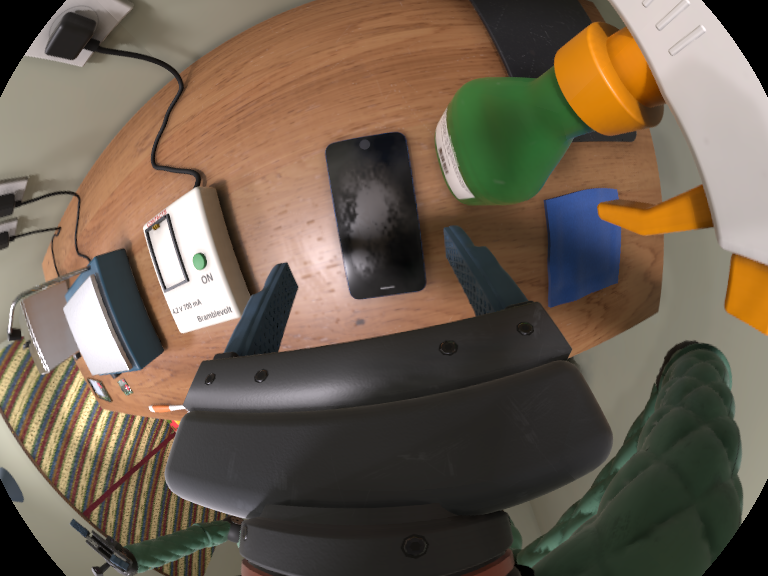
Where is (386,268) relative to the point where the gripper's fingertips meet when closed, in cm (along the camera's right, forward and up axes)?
(1.3, 7.2, -0.1)

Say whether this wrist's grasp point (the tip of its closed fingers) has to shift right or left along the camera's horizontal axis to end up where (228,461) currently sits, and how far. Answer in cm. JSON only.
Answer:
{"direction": "left", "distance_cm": 2.5}

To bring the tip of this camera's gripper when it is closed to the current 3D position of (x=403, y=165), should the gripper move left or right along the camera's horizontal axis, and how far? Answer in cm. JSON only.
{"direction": "right", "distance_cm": 2.6}

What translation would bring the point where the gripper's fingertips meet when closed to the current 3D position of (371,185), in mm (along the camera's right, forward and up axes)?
(0, 50, 67)

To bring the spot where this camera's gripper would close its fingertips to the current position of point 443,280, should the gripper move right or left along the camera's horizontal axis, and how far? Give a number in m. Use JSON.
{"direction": "right", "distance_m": 0.065}

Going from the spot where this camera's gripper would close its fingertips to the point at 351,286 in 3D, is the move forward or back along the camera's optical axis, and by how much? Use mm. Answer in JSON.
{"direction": "forward", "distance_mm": 77}

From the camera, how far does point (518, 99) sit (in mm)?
72

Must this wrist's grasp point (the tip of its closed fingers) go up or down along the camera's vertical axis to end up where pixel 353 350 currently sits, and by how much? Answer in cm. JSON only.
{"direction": "down", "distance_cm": 3.4}

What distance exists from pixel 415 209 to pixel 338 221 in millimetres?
65

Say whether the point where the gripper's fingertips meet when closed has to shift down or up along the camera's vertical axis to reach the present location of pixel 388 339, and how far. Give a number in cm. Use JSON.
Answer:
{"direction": "down", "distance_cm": 3.1}

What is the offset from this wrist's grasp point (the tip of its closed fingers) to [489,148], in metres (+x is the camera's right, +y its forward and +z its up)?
(0.062, -0.044, 0.051)

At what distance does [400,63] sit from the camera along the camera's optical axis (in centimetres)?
17.2

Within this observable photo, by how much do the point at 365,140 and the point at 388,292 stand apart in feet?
0.44

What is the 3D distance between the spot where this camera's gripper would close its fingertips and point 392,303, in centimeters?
9.7

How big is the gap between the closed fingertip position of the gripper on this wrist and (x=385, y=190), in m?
0.08

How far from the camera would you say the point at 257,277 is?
0.24m

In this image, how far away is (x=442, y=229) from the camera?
0.718 ft

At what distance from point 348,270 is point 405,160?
10.6 cm

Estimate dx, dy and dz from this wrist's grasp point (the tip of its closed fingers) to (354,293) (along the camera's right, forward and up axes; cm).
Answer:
(-1.6, 7.9, -2.3)

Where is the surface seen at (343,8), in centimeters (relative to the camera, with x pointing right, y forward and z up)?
(-4.1, 14.9, 28.4)
